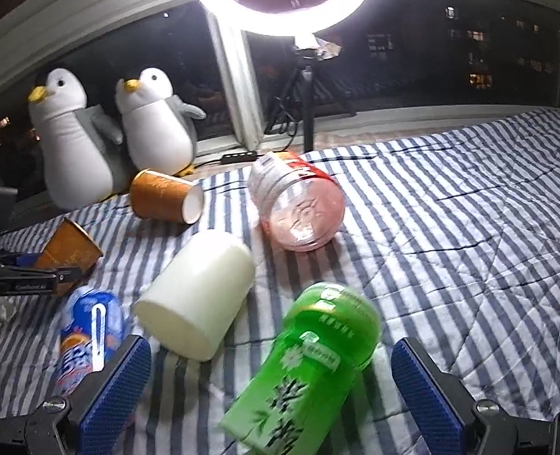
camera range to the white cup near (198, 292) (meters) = 0.233
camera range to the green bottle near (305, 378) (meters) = 0.168
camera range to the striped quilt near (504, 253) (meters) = 0.282
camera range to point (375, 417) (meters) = 0.190
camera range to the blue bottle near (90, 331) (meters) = 0.222
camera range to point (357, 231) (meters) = 0.351
